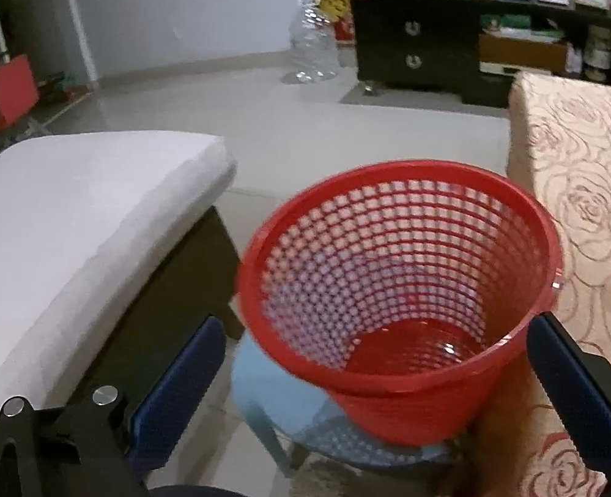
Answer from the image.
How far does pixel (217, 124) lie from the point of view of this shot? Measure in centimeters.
It's roughly 160.7 centimeters from the lens.

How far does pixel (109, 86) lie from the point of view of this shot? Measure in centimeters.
It's roughly 283.2 centimeters from the lens.

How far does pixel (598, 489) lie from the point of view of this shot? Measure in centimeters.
It's roughly 13.7 centimeters from the lens.

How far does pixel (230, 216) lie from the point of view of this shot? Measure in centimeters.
It's roughly 109.2 centimeters from the lens.

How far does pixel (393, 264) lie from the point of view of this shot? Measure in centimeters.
It's roughly 35.3 centimeters from the lens.

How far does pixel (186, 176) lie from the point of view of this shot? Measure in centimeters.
It's roughly 46.6 centimeters from the lens.

